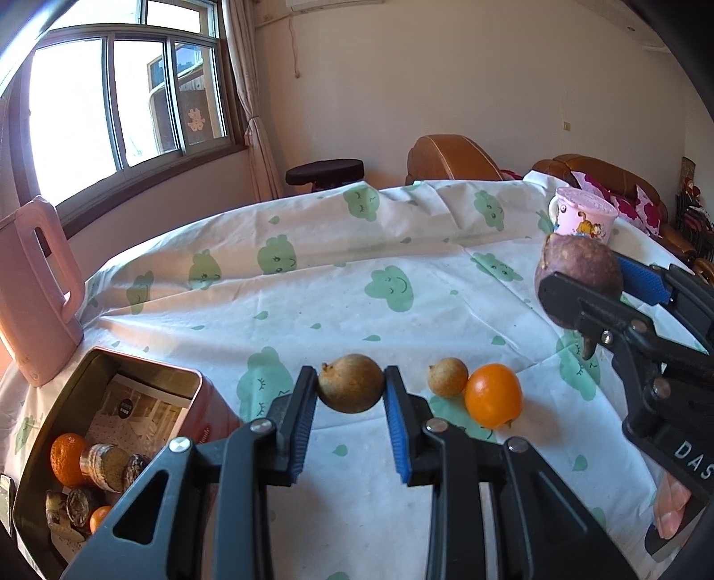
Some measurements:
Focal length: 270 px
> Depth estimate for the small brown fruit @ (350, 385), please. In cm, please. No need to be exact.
10
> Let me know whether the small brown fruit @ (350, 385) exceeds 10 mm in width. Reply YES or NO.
YES
